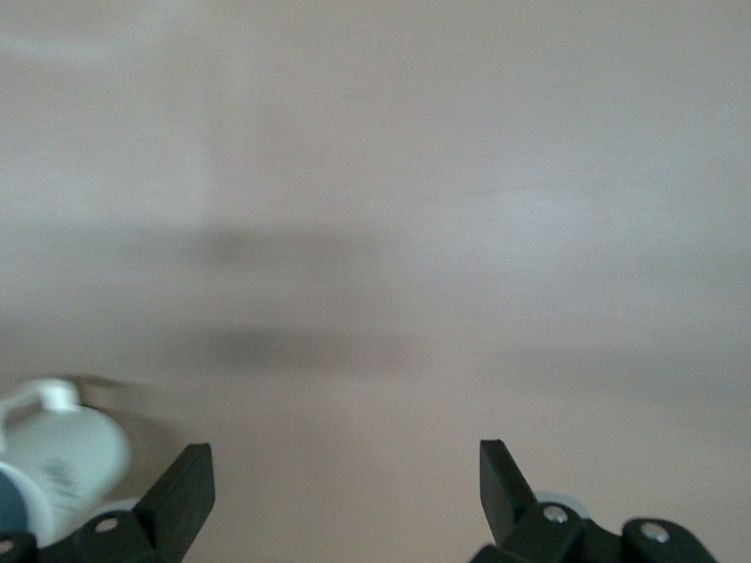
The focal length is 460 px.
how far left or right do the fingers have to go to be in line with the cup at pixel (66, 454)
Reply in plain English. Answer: It comes to 0.204 m to the left.
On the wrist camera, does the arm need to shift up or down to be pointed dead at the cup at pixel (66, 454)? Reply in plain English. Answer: Looks like down.
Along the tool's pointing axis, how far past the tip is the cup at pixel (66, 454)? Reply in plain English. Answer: Roughly 0.141 m ahead of the tips.
